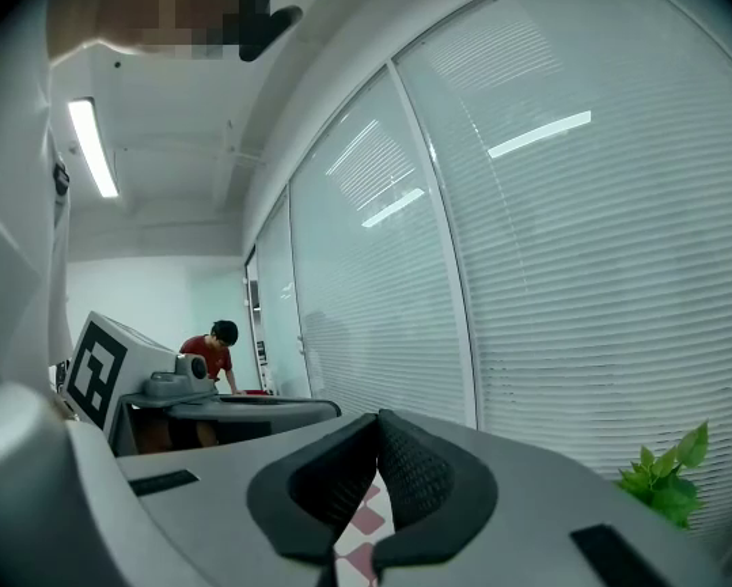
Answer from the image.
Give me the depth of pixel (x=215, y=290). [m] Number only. 2.694
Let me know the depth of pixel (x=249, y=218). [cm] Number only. 254.2
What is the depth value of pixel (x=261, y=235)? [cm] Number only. 211.3
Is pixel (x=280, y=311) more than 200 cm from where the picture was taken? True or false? false
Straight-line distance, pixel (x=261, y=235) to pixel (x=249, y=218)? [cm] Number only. 72.4
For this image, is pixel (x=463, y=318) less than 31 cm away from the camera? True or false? false
